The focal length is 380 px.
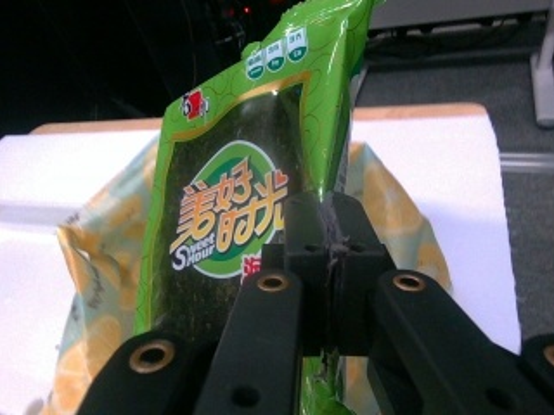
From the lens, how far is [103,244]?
257 millimetres

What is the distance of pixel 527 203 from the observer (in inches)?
41.80

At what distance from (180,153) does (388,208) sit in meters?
0.129

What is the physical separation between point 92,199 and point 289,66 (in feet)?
0.603

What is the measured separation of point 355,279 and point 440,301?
0.68 inches

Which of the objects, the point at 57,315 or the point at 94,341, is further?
the point at 57,315

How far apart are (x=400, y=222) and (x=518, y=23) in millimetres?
2116

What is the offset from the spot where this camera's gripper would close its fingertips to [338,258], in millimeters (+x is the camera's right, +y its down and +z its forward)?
(2, 4, -35)

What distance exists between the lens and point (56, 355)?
1.037ft

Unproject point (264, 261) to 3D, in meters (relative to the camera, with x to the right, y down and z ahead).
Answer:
(-0.003, 0.013, 0.087)

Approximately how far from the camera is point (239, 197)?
0.126 meters

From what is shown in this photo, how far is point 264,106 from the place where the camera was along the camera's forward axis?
128 millimetres

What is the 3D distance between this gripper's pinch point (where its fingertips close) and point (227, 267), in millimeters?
29

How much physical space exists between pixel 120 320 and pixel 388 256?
20.3 cm

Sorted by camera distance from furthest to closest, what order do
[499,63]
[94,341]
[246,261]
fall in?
[499,63], [94,341], [246,261]

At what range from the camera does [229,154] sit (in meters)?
0.139

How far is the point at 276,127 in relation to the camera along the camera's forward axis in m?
0.122

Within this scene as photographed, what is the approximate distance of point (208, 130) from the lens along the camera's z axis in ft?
0.512

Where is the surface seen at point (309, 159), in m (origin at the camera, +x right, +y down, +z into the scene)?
(0.009, -0.014, 0.108)

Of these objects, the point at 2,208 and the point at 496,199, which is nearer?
the point at 496,199

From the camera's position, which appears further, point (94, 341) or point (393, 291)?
point (94, 341)

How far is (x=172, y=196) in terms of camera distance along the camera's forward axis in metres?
0.162

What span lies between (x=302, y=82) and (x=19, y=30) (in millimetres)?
1618

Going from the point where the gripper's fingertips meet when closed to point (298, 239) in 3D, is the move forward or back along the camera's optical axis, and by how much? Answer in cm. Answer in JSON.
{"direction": "back", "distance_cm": 3.0}

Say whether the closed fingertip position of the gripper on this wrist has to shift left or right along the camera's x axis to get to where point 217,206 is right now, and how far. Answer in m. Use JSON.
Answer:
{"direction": "left", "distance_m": 0.031}

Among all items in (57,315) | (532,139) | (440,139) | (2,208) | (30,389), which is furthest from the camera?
(532,139)

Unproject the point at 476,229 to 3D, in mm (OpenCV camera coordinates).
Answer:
(163, 18, 303)
